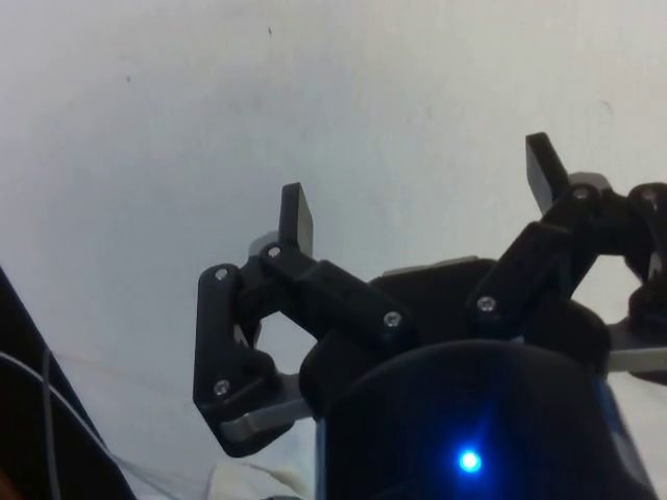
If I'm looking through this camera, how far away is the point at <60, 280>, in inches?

24.1 in

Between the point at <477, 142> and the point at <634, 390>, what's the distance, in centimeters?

35.0 cm

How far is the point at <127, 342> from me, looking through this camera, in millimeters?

665 mm

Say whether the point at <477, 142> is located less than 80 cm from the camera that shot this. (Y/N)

Y

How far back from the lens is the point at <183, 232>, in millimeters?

570 mm

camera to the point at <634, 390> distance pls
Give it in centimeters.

67.3 cm

